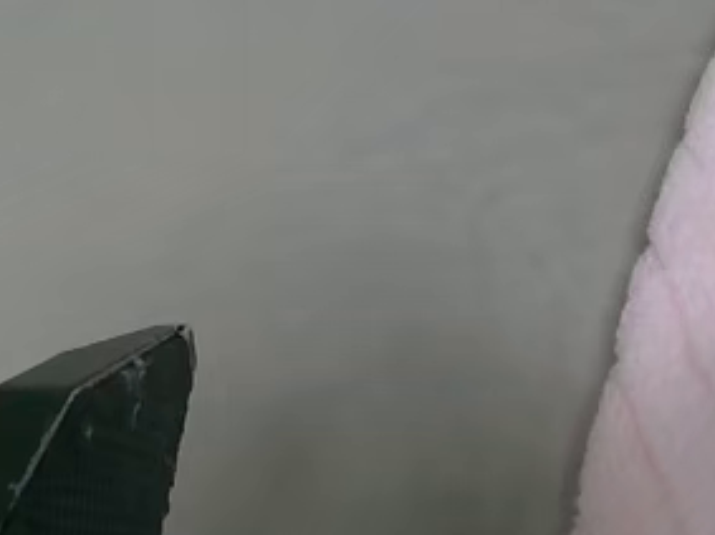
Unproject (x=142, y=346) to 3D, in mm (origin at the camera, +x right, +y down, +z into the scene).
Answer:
(-20, 7, 95)

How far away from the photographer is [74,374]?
0.083 metres

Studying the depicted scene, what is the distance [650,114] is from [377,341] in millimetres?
81

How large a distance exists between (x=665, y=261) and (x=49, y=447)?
0.419 ft

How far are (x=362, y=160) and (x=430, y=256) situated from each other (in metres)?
0.028

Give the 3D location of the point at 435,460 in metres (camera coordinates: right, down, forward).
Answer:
(0.012, 0.030, 0.151)

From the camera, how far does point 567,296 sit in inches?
6.78

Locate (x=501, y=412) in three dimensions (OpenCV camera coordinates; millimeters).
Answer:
(23, 23, 157)

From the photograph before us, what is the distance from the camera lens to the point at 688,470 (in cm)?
14.7

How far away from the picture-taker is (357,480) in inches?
5.88

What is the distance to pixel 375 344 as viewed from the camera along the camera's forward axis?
0.547ft

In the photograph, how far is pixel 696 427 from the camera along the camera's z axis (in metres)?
0.152

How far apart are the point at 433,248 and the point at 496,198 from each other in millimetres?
18

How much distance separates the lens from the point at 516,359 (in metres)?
0.164

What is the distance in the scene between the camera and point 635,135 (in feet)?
0.653

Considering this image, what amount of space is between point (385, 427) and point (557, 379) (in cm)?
2.9

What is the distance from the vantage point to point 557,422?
0.155 meters

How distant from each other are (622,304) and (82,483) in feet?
0.378
